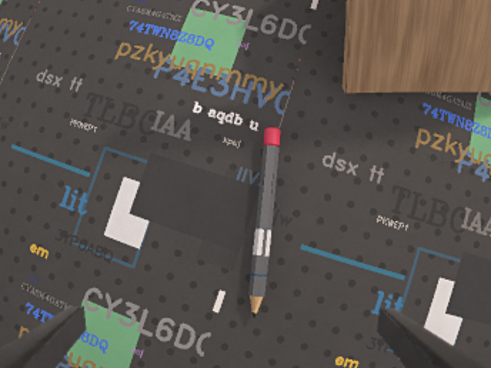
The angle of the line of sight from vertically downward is 9°.
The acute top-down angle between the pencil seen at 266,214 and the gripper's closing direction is 84°.
